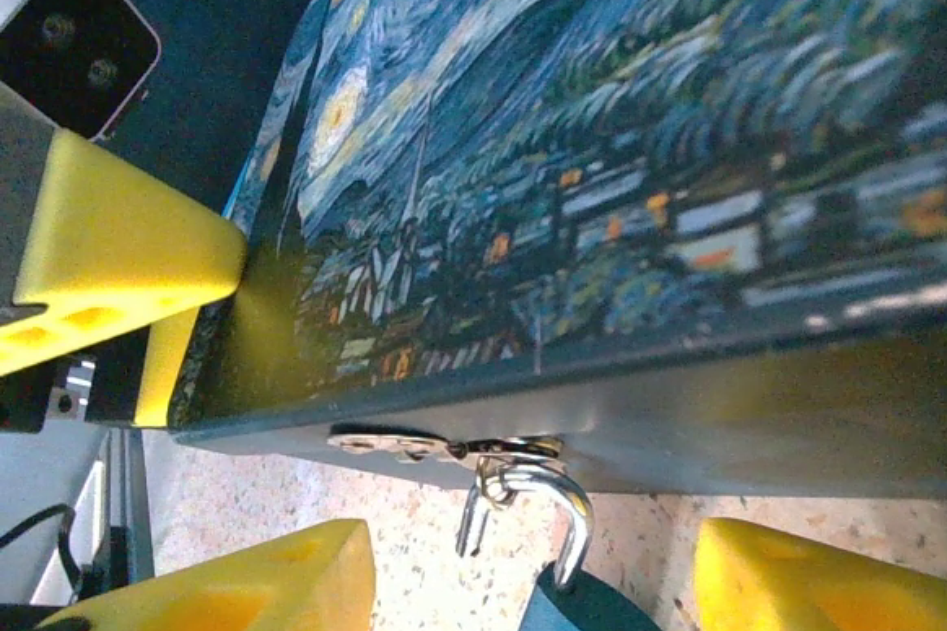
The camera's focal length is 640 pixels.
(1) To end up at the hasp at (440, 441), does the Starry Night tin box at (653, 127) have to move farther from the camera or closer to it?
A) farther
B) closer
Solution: A
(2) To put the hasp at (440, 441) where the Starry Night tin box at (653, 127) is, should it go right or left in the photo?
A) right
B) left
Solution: A
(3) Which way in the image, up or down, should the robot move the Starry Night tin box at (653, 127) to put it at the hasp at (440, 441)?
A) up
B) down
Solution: B
